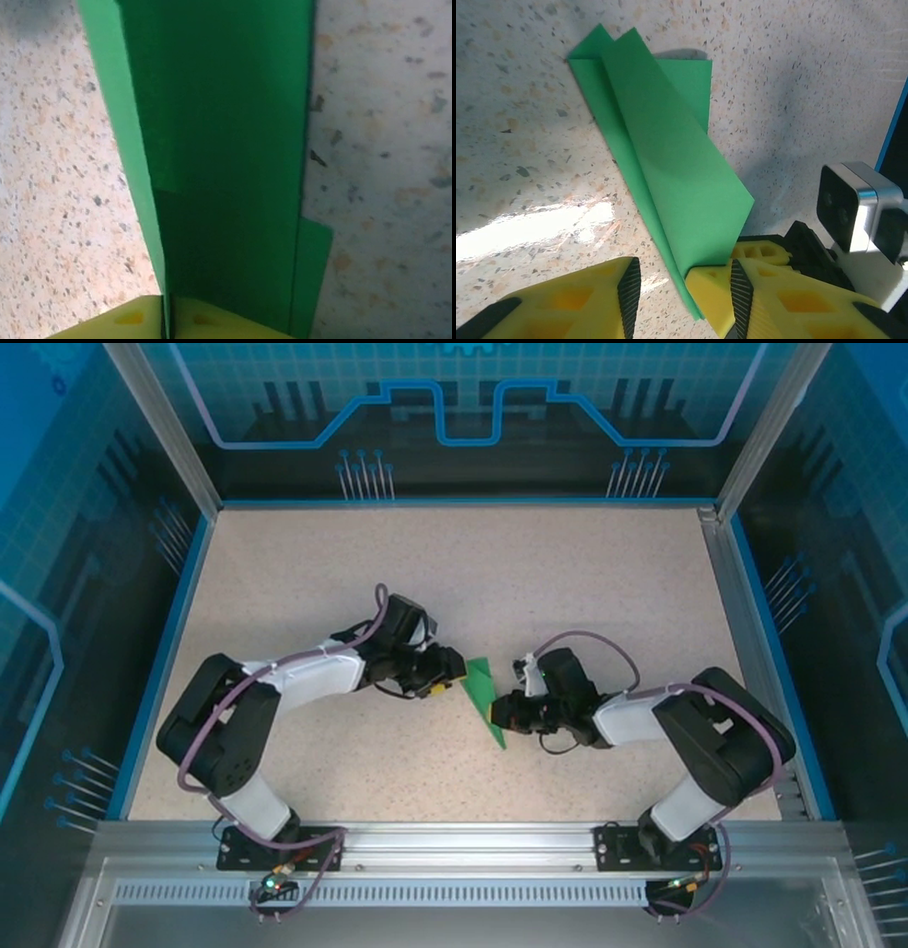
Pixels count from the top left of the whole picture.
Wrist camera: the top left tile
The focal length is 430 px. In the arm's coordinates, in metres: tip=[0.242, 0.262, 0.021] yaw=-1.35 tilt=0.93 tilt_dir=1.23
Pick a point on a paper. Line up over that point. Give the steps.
Paper: at (226, 90)
Spot straight below the gripper: (213, 302)
Error right in the picture ≈ 0.011 m
Error up in the picture ≈ 0.049 m
Picture right, in the arm's axes = (cos(yaw), sin(yaw)) = (cos(-1.35), sin(-1.35)) = (0.219, -0.976)
Picture up, in the arm's axes = (-sin(yaw), cos(yaw)) = (0.976, 0.219)
Move = error right · picture right + error up · picture up = 0.011 · (0.219, -0.976) + 0.049 · (0.976, 0.219) = (0.050, 0.000) m
Target = tip + move = (0.242, 0.262) + (0.050, 0.000) = (0.292, 0.262) m
Length of the move = √(0.050² + 0.000²) = 0.050 m
Lined up to begin with (within 0.02 m)? 0.050 ≥ 0.02, so no
